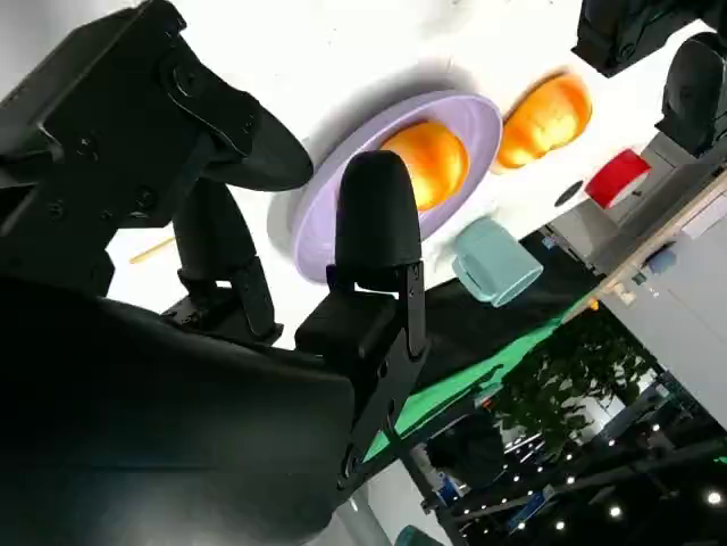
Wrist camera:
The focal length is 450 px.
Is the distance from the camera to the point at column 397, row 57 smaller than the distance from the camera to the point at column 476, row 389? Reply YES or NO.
YES
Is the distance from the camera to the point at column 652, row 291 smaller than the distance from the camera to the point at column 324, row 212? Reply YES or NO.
NO
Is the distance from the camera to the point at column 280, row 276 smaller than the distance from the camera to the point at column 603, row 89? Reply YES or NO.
YES
